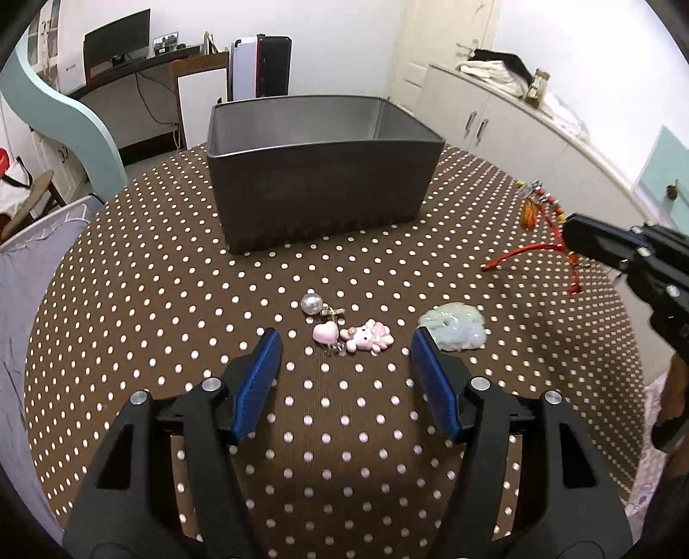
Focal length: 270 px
Q: Measure point (x=126, y=333) to point (x=318, y=101), straight line. Report lengths in millimetres. Answer in a sentence.
A: The estimated distance from point (x=318, y=101) to point (x=126, y=333) is 212 millimeters.
Q: Length of the straight line joining point (x=481, y=274) and point (x=572, y=277), in millimetres? Answer in a sentence.
A: In the real scene, point (x=481, y=274) and point (x=572, y=277) are separated by 124 millimeters, point to point.
Q: Camera distance of point (x=489, y=239), in millimetres? Answer in a sentence.
A: Point (x=489, y=239) sits 201 millimeters from the camera.
Q: Is distance camera to point (x=481, y=274) smaller than 70 millimeters? Answer yes or no.
A: no
Q: Give the depth of point (x=318, y=101) relative to the camera. Report lengths in millimetres. Answer in a sentence.
A: Point (x=318, y=101) lies at roughly 184 millimeters from the camera.
Q: Report the point-to-point distance between point (x=125, y=237) and point (x=505, y=114). Report lengths in millimetres. Answer in a sentence.
A: Point (x=125, y=237) and point (x=505, y=114) sit about 1120 millimeters from each other.
Q: Is distance camera to point (x=572, y=277) smaller than 80 millimeters? Answer yes or no.
A: no
